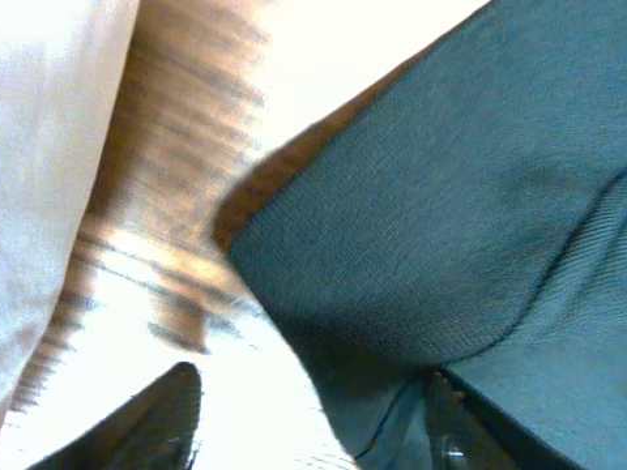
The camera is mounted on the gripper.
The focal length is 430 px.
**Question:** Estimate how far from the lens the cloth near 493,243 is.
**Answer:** 4.4 inches

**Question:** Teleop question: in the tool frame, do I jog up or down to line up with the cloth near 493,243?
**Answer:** Up

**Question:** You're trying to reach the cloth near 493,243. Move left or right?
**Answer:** Right

